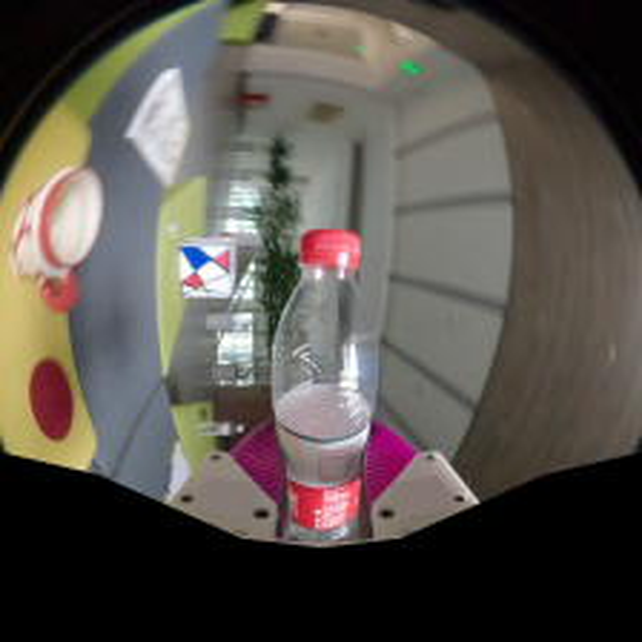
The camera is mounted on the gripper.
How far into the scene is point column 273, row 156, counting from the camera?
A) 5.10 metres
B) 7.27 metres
A)
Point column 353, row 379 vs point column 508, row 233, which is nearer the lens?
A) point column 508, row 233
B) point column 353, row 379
B)
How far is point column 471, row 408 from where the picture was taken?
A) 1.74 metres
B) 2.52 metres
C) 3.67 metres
B)
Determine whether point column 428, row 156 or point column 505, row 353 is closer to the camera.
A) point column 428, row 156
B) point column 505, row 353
B)
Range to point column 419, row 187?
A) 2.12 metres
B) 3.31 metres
B)
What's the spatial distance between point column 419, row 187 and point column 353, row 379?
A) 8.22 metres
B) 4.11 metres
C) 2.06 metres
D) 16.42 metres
B)
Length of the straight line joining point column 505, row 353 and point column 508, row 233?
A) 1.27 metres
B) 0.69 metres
A)
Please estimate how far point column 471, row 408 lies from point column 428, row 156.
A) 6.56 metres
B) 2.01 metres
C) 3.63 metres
C)
